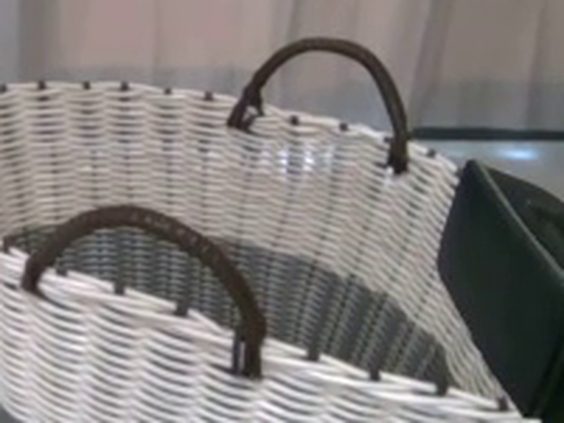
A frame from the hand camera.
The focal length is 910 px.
Q1. What's the camera depth reading for pixel 144,161?
a) 82.6 cm
b) 153.1 cm
A1. a

Q2. Would you say pixel 21,197 or pixel 186,79 is farther from the camera?
a) pixel 21,197
b) pixel 186,79
A2. b

Q3. Tell me the distance between the camera and pixel 57,203.
a) 39.2 cm
b) 84.0 cm
A3. b

Q4. Range to pixel 307,197?
a) 43.1 cm
b) 81.7 cm
A4. b

Q5. Where along the depth axis is pixel 310,362, counting from the camera?
a) 27.6 cm
b) 96.8 cm
c) 181.2 cm
d) 51.7 cm
A5. d

Q6. What's the camera's distance to pixel 265,43?
a) 160.6 cm
b) 224.9 cm
c) 81.9 cm
d) 114.7 cm
A6. a

Q7. Roughly how far is pixel 144,161 from pixel 265,43 in the actual scene?
a) 82.2 cm
b) 45.8 cm
A7. a

Q8. How much distance lies between pixel 21,197 and pixel 186,79, point to point?
a) 133.6 cm
b) 82.1 cm
c) 31.0 cm
d) 50.5 cm
A8. b

